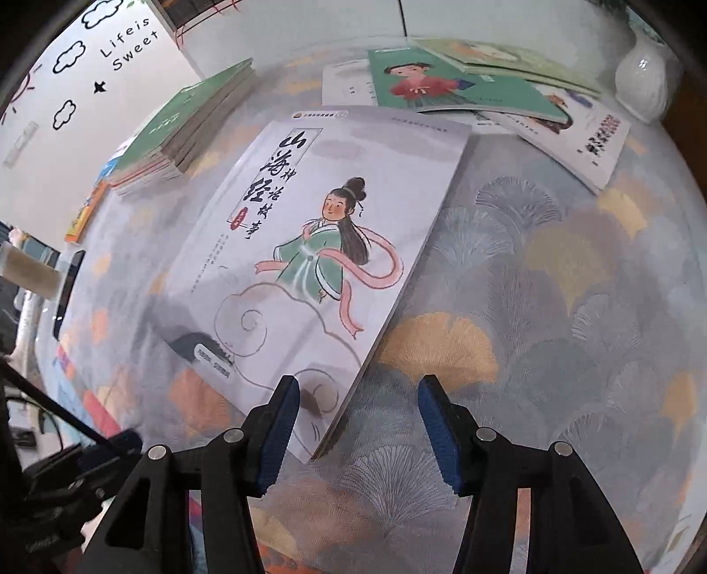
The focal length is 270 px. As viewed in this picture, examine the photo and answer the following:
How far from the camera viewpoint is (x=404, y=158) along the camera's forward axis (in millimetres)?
176

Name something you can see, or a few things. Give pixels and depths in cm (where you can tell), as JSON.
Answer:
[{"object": "white vase", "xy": [642, 80]}, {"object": "dark phone", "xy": [69, 287]}, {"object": "green robe", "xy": [320, 232], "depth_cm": 17.0}, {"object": "patterned tablecloth", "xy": [552, 308], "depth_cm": 12.7}, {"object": "white booklet", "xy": [587, 140]}]

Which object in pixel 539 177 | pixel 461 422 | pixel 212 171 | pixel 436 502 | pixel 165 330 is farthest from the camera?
pixel 212 171

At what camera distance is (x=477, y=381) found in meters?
0.126

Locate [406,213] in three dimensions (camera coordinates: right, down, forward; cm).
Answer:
(3.2, -6.1, 16.1)

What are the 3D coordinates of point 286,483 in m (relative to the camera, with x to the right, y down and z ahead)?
(-0.040, 0.099, 0.131)

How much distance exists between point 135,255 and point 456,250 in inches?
12.26

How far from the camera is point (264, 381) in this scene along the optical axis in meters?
0.150

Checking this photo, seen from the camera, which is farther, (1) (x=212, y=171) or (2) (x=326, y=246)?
(1) (x=212, y=171)

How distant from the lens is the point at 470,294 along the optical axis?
0.458 feet

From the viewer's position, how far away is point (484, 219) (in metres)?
0.150

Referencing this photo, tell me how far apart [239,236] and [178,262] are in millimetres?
69

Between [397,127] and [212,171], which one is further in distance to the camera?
[212,171]

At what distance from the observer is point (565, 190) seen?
14.3 centimetres

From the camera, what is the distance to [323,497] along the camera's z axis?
0.125 meters

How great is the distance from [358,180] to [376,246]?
58mm

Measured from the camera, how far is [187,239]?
0.667ft

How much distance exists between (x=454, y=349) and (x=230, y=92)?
18.13 inches
